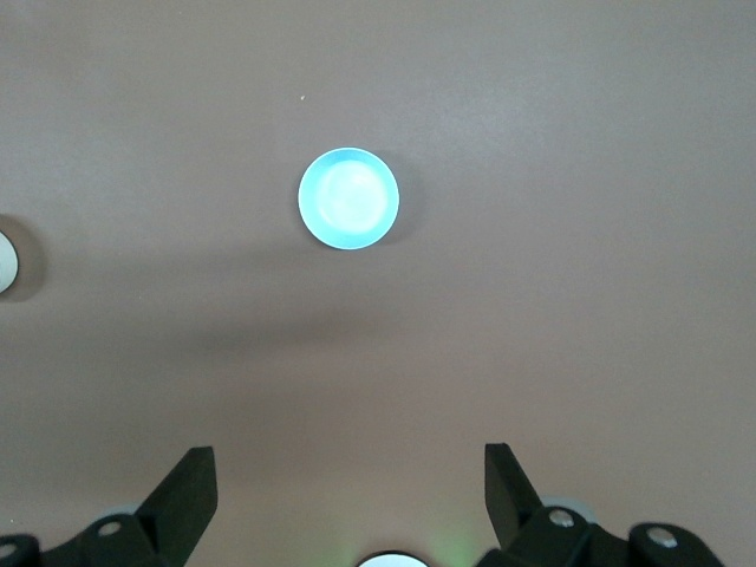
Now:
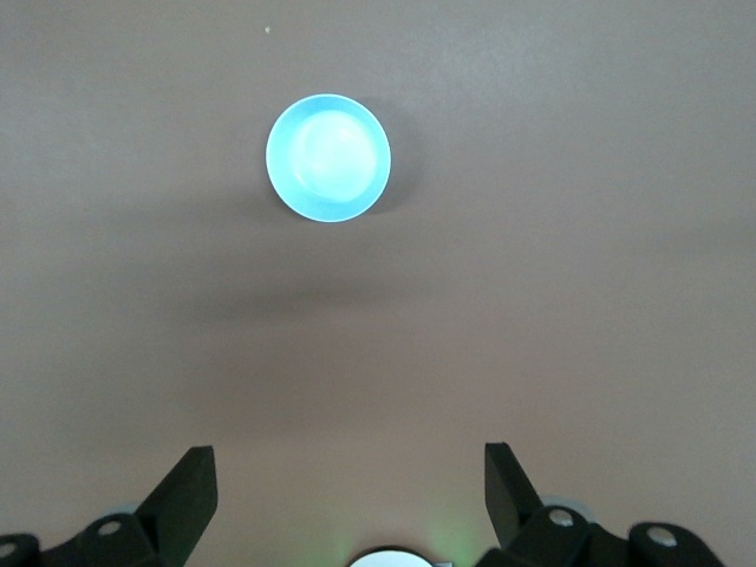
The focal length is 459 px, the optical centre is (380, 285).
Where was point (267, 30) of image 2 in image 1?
[302, 97]
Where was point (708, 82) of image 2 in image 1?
[655, 142]
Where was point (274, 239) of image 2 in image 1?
[300, 264]
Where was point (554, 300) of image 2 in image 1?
[537, 320]
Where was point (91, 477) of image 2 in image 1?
[125, 478]
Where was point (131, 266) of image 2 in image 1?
[178, 286]
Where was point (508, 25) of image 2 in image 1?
[493, 96]
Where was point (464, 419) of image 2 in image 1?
[461, 428]
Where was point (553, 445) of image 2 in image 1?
[541, 454]
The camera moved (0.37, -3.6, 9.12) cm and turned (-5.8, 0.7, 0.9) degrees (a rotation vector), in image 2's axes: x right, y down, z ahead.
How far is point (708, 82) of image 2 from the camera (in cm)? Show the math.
Match in image 1: (655, 142)
Lens distortion: small
With the camera's turn undone = (655, 142) rotated by (5.8, -0.7, -0.9) degrees = (655, 86)
Shift in x = 655 - 708 = -53 px
Pixels from centre = 655 - 380 = 275 px
Depth = (focal length · move right - pixels from centre · move ahead) / shift = (459 · 0.37 - 275 · 9.12) / (-53) = (169.83 - 2508) / (-53) = -2338.17 / (-53) = 44.1 cm
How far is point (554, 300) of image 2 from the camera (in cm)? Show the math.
Match in image 1: (537, 320)
Lens distortion: small
With the camera's turn undone = (537, 320) rotated by (5.8, -0.7, -0.9) degrees = (531, 271)
Shift in y = 271 - 300 = -29 px
Pixels from centre = 271 - 285 = -14 px
Depth = (focal length · move down - pixels from centre · move ahead) / shift = (459 · (-3.6) - (-14) · 9.12) / (-29) = (-1652.4 - (-127.68)) / (-29) = -1524.72 / (-29) = 52.6 cm
